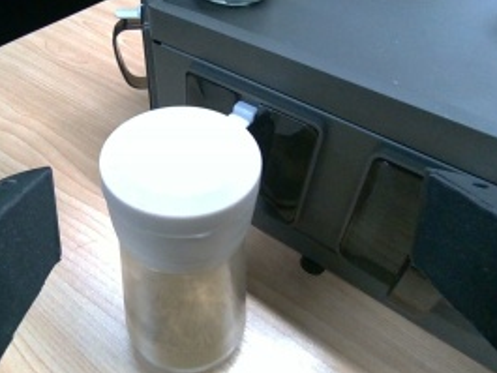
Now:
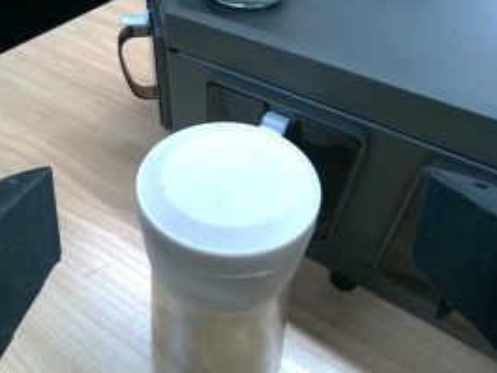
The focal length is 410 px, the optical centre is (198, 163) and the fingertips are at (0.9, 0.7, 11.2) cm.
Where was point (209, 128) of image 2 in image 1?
[174, 110]
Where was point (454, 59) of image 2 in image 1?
[419, 58]
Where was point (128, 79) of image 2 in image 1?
[122, 69]
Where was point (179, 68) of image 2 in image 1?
[162, 59]
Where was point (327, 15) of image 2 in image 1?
[306, 14]
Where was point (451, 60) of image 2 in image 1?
[415, 60]
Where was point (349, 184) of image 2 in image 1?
[310, 171]
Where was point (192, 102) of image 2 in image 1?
[173, 90]
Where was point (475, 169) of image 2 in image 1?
[418, 159]
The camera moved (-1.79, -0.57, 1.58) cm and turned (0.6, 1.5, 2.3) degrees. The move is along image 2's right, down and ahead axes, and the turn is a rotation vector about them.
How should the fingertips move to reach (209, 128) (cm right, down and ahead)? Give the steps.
Match in image 1: (174, 110)
Lens distortion: small
Without the rotation = (174, 110) rotated by (-0.6, -1.5, -2.3) degrees = (161, 115)
Parallax in x = 161 - 209 = -48 px
Pixels from centre = 161 - 198 = -37 px
Depth = (focal length * move right - pixels from centre * move ahead) / parallax = (410 * (-1.79) - (-37) * 1.58) / (-48) = (-733.9 - (-58.46)) / (-48) = -675.44 / (-48) = 14.1 cm
Right of the camera = (x - centre x) * depth / focal length = (209 - 198) * 14.1 / 410 = 0.4 cm
Down from the camera = (y - centre y) * depth / focal length = (128 - 163) * 14.1 / 410 = -1.2 cm
Offset = (right, down, depth) - fingertips = (0.4, -1.2, 14.1) - (0.9, 0.7, 11.2) = (-0.5, -1.9, 2.9) cm
If I closed now, would that point be between the fingertips? no
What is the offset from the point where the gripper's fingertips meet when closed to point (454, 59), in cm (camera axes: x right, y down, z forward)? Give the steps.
Match in image 1: (419, 58)
Lens distortion: small
Without the rotation = (419, 58) rotated by (-0.6, -1.5, -2.3) degrees = (401, 56)
Parallax in x = 401 - 454 = -53 px
Pixels from centre = 401 - 198 = 203 px
Depth = (focal length * move right - pixels from centre * move ahead) / parallax = (410 * (-1.79) - 203 * 1.58) / (-53) = (-733.9 - 320.74) / (-53) = -1054.64 / (-53) = 19.9 cm
Right of the camera ≈ 12.5 cm
Down from the camera ≈ -5.2 cm
Offset = (right, down, depth) - fingertips = (12.5, -5.2, 19.9) - (0.9, 0.7, 11.2) = (11.6, -5.9, 8.7) cm
If I closed now, would that point be between the fingertips? no
